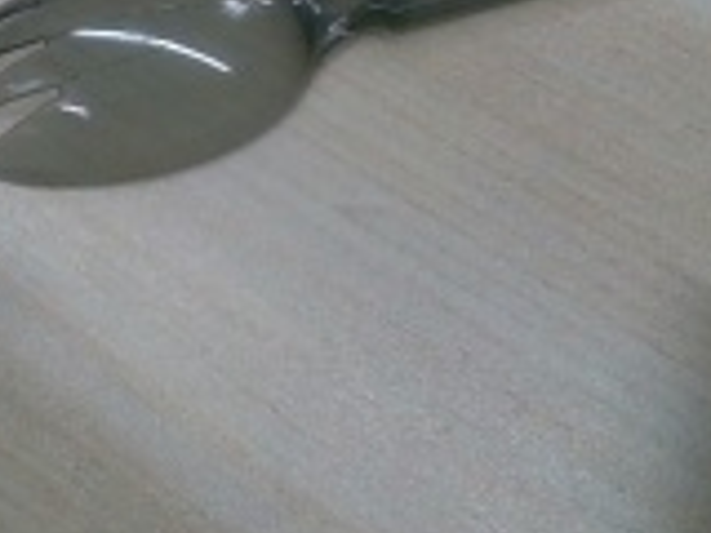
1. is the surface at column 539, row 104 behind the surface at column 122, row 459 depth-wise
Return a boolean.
true
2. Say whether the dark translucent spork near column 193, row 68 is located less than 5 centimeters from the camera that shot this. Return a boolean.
false
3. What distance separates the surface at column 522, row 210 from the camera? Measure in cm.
Approximately 11.4 centimeters.
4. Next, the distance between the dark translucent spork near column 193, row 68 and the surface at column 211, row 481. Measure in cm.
About 4.8 centimeters.
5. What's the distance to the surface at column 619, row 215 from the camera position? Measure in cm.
I'd estimate 11.5 centimeters.
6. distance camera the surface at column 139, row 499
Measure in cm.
9.8 centimeters.
